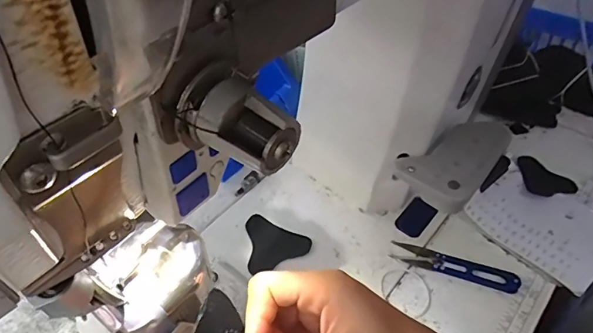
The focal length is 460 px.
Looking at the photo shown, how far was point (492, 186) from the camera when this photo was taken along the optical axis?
19.58 inches

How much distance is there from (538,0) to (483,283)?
1067mm

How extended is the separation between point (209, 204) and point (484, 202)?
0.289 meters

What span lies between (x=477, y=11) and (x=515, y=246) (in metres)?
0.237

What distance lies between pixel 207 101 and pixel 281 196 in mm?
368

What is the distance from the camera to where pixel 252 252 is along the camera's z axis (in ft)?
1.482

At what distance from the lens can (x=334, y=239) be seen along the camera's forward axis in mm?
461

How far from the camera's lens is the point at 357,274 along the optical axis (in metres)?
0.439

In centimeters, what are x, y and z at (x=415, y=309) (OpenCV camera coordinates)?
(10.8, 12.9, 41.6)

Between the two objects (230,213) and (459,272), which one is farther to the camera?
(230,213)

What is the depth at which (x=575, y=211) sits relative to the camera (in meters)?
0.470

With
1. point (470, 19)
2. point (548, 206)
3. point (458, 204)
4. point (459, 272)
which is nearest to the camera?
point (470, 19)

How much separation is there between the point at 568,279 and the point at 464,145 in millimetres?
154

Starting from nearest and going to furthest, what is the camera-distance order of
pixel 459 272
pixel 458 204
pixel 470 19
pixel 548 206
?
1. pixel 470 19
2. pixel 458 204
3. pixel 459 272
4. pixel 548 206

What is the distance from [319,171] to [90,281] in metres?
0.319

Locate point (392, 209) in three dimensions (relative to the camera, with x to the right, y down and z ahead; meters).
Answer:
(0.100, 0.045, 0.480)

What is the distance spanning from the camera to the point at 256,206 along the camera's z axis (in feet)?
1.585

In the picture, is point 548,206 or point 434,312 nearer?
point 434,312

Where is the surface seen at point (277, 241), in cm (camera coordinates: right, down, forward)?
(-1.9, 7.5, 45.9)

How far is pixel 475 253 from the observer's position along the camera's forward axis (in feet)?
1.512

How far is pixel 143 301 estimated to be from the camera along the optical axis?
23.4 cm

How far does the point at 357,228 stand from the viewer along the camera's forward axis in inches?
18.51
